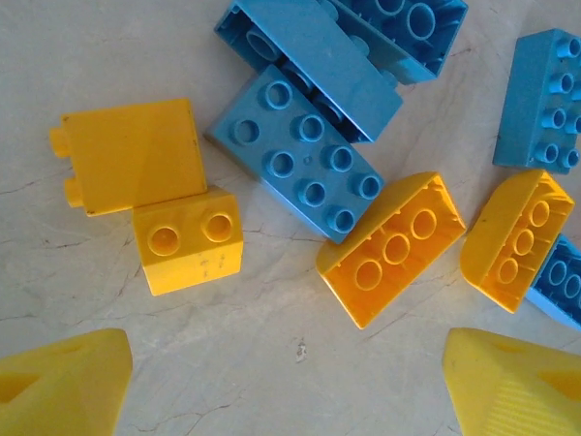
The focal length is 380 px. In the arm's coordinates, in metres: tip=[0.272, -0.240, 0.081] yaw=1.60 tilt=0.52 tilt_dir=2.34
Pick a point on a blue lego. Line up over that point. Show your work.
Blue lego: at (551, 84)
Where the gripper would land: (224, 277)
Gap right in the image ≈ 0.148 m
Gap up in the image ≈ 0.079 m
Image right, in the arm's axes = (cos(yaw), sin(yaw)) = (cos(1.60), sin(1.60)) = (-0.029, 1.000)
Image up, in the arm's axes = (-sin(yaw), cos(yaw)) = (-1.000, -0.029)
Move = gap right · image right + gap up · image up = 0.148 · (-0.029, 1.000) + 0.079 · (-1.000, -0.029) = (-0.083, 0.146) m
Goal = tip + move = (0.272, -0.240) + (-0.083, 0.146) = (0.189, -0.094) m
Length of the move = √((-0.083)² + 0.146²) = 0.168 m
Lined up to begin with (within 0.02 m)? 0.168 ≥ 0.02, so no
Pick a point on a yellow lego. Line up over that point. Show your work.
Yellow lego: at (412, 222)
Where the gripper would land: (224, 277)
Gap right in the image ≈ 0.072 m
Gap up in the image ≈ 0.020 m
Image right, in the arm's axes = (cos(yaw), sin(yaw)) = (cos(1.60), sin(1.60)) = (-0.029, 1.000)
Image up, in the arm's axes = (-sin(yaw), cos(yaw)) = (-1.000, -0.029)
Move = gap right · image right + gap up · image up = 0.072 · (-0.029, 1.000) + 0.020 · (-1.000, -0.029) = (-0.022, 0.071) m
Goal = tip + move = (0.272, -0.240) + (-0.022, 0.071) = (0.250, -0.169) m
Length of the move = √((-0.022)² + 0.071²) = 0.074 m
Lined up to begin with (within 0.02 m)? 0.074 ≥ 0.02, so no
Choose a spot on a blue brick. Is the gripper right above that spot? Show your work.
Blue brick: at (271, 131)
Where the gripper would land: (224, 277)
Gap right in the image ≈ 0.013 m
Gap up in the image ≈ 0.055 m
Image right, in the arm's axes = (cos(yaw), sin(yaw)) = (cos(1.60), sin(1.60)) = (-0.029, 1.000)
Image up, in the arm's axes = (-sin(yaw), cos(yaw)) = (-1.000, -0.029)
Move = gap right · image right + gap up · image up = 0.013 · (-0.029, 1.000) + 0.055 · (-1.000, -0.029) = (-0.055, 0.011) m
Goal = tip + move = (0.272, -0.240) + (-0.055, 0.011) = (0.217, -0.229) m
Length of the move = √((-0.055)² + 0.011²) = 0.056 m
Lined up (within 0.02 m)? 0.056 ≥ 0.02, so no
